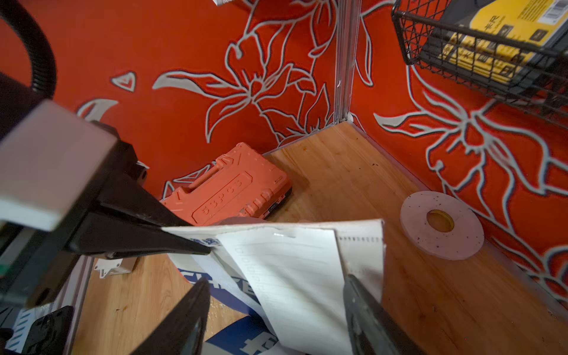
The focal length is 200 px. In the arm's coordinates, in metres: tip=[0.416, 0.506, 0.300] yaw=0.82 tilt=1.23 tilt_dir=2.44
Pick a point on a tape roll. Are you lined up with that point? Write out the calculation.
Tape roll: at (454, 244)
Where the gripper would land, going straight down: (293, 316)
Error right in the picture ~ 0.255 m
Error up in the picture ~ 0.119 m
Picture right, in the arm's axes = (cos(yaw), sin(yaw)) = (cos(0.82), sin(0.82)) = (0.682, 0.731)
Picture up, in the arm's axes = (-sin(yaw), cos(yaw)) = (-0.731, 0.682)
Move = error right * picture right + error up * picture up = 0.255 * (0.682, 0.731) + 0.119 * (-0.731, 0.682) = (0.087, 0.268) m
Goal = tip + move = (0.416, 0.506) + (0.087, 0.268) = (0.503, 0.774) m
Length of the move = sqrt(0.087**2 + 0.268**2) = 0.282 m
Lined up (within 0.02 m)? 0.282 >= 0.02, so no
